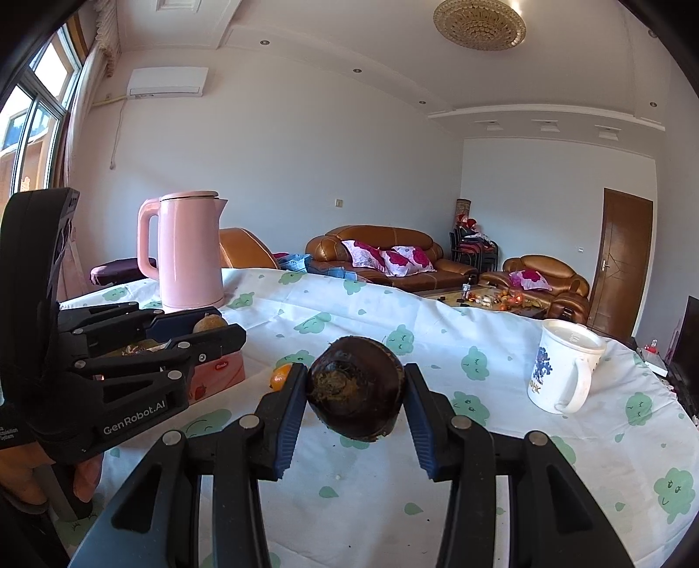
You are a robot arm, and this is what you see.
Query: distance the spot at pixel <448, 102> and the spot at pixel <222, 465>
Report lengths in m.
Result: 4.30 m
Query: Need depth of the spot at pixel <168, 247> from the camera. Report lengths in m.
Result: 0.41 m
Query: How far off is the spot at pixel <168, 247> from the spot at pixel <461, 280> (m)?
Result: 3.23 m
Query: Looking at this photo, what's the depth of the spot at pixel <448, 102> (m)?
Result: 2.90 m
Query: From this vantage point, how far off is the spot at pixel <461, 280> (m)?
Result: 3.15 m
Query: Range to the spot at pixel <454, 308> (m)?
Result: 0.43 m
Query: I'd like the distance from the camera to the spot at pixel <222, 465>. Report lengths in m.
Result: 0.05 m
